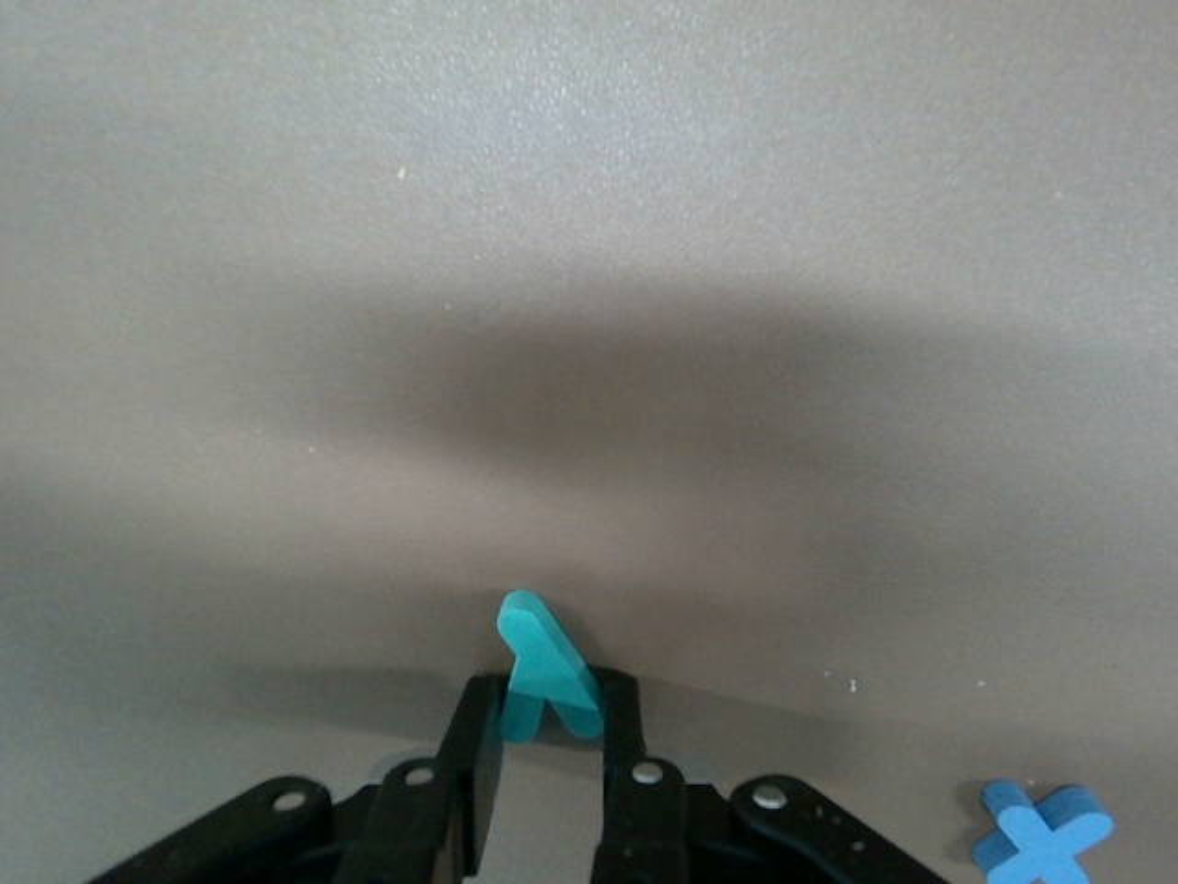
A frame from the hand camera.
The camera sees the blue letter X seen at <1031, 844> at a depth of 15.4 centimetres.
